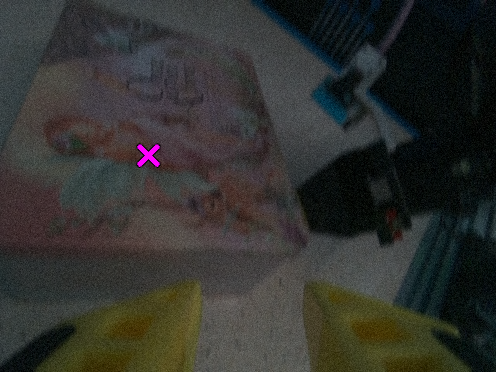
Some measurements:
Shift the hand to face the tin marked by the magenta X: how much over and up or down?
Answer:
left 0.066m / up 0.004m
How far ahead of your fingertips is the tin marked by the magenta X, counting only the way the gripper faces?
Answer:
0.108m
